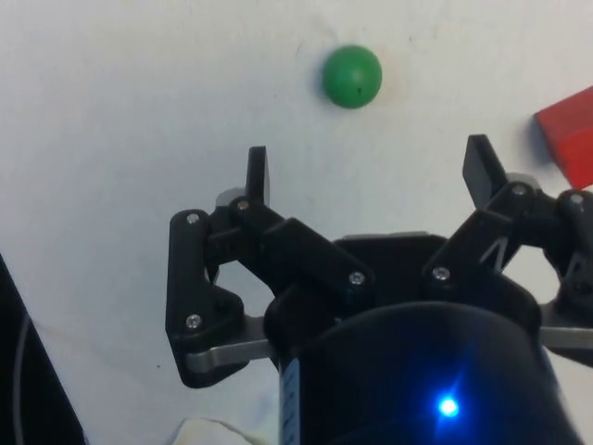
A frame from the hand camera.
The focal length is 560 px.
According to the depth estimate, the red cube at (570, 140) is 39.9 centimetres from the camera.
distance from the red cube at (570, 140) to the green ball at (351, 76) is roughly 16.0 centimetres
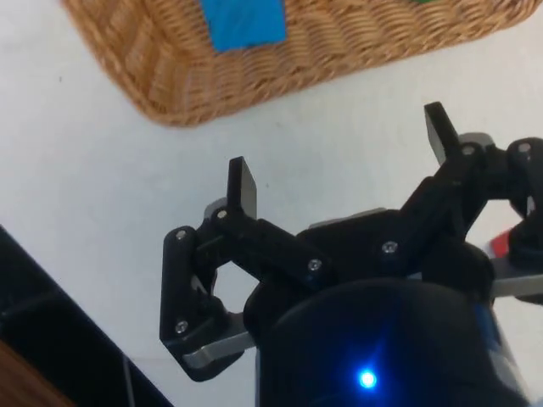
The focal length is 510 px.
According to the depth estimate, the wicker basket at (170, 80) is 39.9 centimetres from the camera.
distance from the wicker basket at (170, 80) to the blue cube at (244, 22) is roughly 9.3 centimetres
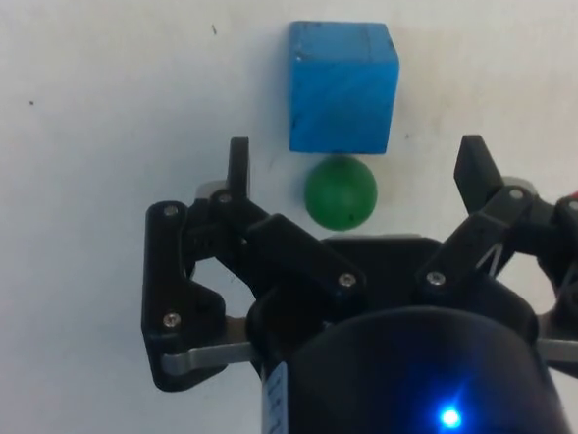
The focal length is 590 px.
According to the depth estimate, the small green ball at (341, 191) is 33.3 centimetres from the camera.
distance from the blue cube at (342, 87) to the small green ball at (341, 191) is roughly 7.3 centimetres
